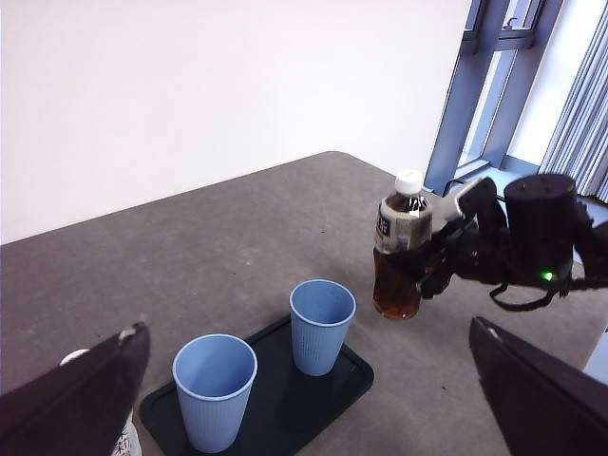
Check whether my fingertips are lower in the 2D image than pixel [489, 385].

no

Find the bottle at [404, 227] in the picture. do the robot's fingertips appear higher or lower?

lower

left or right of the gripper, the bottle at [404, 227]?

right

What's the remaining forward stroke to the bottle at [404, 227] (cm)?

39.2 cm

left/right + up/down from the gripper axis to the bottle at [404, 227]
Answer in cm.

11.3 cm to the right and 11.3 cm down

